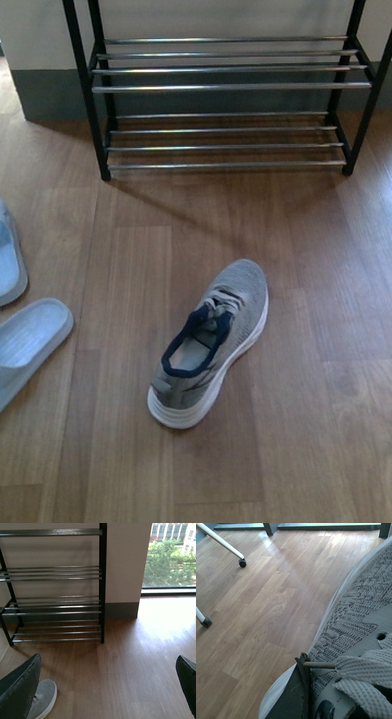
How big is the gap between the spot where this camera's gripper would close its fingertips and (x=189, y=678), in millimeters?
45

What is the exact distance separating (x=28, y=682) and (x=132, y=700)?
23.98 inches

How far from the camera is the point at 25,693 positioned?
7.8cm

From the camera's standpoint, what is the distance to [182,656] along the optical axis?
93mm

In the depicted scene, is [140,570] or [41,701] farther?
[140,570]

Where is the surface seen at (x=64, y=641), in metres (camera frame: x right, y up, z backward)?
(-0.179, -0.112, -0.860)

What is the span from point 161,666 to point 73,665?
15.71 inches

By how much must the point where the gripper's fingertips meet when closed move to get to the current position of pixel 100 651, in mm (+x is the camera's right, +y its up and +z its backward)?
(7, -126, -709)

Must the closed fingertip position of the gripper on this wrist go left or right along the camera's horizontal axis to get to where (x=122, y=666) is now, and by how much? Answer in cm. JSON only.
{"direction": "right", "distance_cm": 10.5}

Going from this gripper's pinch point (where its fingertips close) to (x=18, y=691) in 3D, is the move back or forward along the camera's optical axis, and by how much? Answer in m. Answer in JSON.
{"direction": "back", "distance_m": 0.028}

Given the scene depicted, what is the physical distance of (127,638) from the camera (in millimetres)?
893

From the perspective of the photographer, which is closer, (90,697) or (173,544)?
(90,697)

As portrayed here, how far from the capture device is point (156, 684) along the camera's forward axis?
659 millimetres

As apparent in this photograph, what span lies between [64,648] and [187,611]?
34.94 inches

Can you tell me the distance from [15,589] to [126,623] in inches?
27.04

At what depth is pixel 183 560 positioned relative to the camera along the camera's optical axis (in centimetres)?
133.0

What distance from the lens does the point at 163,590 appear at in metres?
1.367

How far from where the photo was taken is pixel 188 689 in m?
0.086

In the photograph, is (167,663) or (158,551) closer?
(167,663)

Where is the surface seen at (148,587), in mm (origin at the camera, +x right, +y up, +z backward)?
(440, 294, -1427)

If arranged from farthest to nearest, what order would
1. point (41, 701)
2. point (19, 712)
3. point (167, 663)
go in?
point (167, 663) > point (41, 701) > point (19, 712)

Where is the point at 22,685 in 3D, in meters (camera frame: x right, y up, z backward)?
(-0.035, -0.031, -0.076)

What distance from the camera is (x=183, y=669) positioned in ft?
0.295

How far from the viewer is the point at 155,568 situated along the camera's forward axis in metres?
1.343

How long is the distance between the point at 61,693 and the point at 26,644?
0.357m

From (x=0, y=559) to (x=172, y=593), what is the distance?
48.01 inches

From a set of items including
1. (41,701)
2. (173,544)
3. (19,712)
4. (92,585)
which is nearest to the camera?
(19,712)
